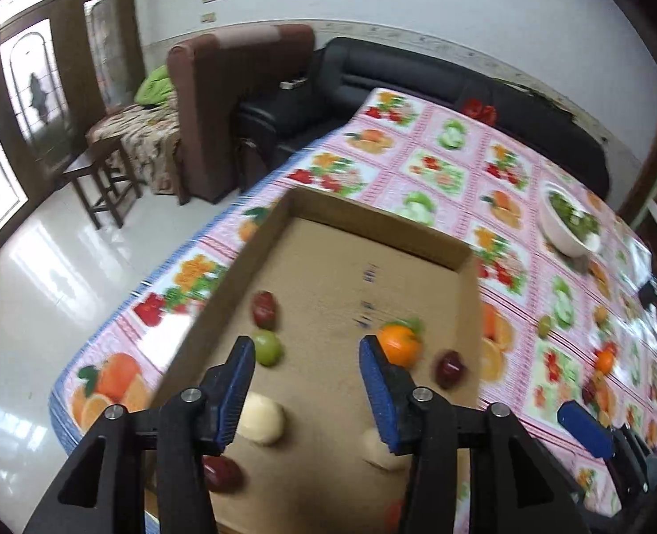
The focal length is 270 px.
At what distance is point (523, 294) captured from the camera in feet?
0.879

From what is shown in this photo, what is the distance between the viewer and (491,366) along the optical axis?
214 mm

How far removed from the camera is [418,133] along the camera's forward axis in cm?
43.6

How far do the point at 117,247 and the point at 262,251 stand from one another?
1498 millimetres

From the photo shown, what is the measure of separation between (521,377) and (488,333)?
0.204ft

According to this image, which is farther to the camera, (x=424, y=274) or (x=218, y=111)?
(x=218, y=111)

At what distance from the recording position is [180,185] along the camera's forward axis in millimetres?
1345

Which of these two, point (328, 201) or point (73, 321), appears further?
point (73, 321)

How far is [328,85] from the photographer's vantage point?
4.197 feet

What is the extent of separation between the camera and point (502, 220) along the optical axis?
0.343m

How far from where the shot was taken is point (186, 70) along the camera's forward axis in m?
0.804

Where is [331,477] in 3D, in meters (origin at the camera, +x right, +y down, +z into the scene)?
(0.005, 0.142, 0.146)

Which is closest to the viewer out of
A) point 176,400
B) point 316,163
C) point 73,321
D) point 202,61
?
point 176,400

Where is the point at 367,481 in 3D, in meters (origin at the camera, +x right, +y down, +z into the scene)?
(0.031, 0.148, 0.145)

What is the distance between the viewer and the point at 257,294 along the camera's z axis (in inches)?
8.31

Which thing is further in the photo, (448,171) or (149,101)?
(149,101)

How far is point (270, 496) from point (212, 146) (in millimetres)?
1395

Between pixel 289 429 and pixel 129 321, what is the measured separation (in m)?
0.168

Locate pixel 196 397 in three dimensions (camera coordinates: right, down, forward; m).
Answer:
(-0.039, 0.039, 0.068)

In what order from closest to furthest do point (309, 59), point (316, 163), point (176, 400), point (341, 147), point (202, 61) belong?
point (176, 400) → point (316, 163) → point (341, 147) → point (202, 61) → point (309, 59)

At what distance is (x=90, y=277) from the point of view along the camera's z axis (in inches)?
42.43

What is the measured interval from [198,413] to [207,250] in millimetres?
218

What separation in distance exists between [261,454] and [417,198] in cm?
33.3
